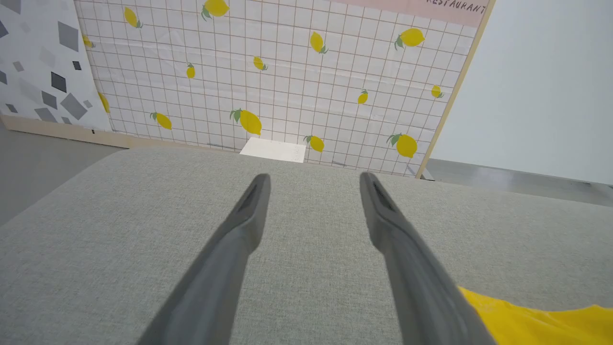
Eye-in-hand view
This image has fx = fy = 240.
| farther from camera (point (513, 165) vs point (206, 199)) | point (513, 165) |
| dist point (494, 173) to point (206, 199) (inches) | 52.7 |
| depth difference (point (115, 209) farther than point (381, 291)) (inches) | 2.1 |
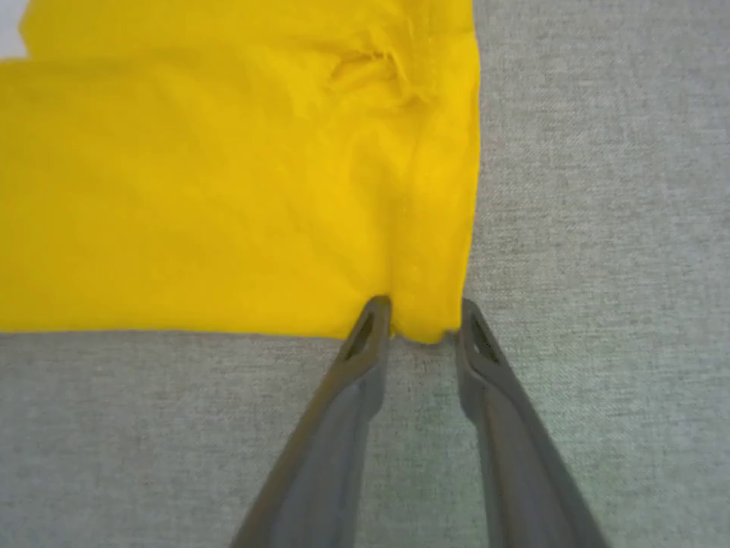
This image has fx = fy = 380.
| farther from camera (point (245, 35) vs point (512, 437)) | point (245, 35) |
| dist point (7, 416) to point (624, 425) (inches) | 7.0 |
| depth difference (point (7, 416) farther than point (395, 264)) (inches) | 0.9 |
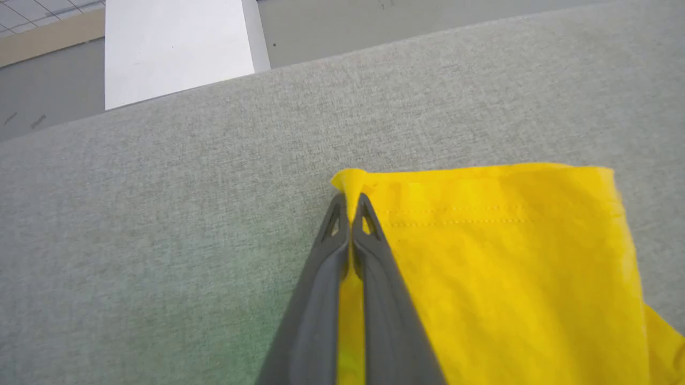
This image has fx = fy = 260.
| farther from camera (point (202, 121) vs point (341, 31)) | point (341, 31) |
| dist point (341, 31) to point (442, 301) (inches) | 24.2 |
